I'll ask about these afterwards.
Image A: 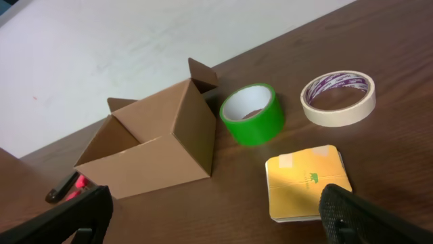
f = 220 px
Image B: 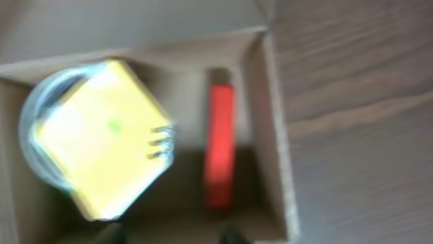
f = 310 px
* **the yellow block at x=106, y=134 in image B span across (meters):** 0.082
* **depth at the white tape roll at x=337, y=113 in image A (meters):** 0.268
